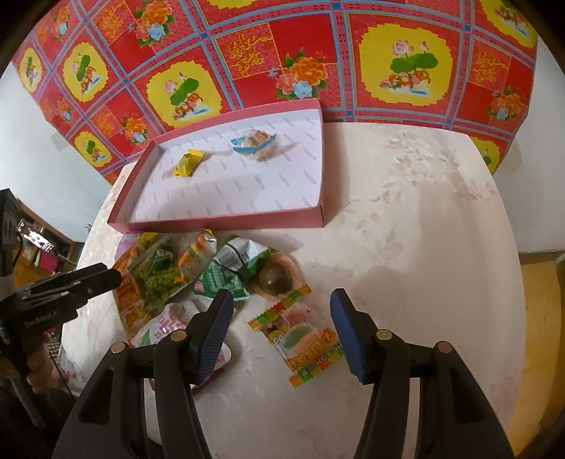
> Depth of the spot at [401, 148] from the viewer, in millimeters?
about 203mm
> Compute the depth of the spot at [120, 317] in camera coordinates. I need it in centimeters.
about 16cm
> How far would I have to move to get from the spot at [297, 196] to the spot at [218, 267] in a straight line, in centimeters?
about 10cm
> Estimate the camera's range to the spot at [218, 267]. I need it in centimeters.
about 15cm
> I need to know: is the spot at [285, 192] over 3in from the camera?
yes
